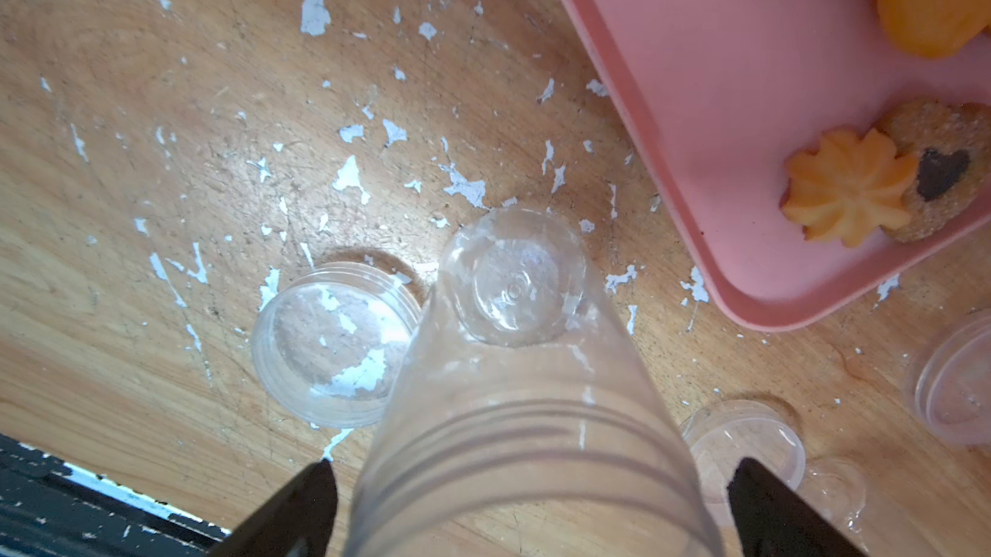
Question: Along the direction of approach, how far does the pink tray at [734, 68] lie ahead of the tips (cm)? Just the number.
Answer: 9.9

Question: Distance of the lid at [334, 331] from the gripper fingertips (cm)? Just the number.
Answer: 12.0

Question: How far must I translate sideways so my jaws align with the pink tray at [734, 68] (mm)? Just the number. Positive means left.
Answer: -72

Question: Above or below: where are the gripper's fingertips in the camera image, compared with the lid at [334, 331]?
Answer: below

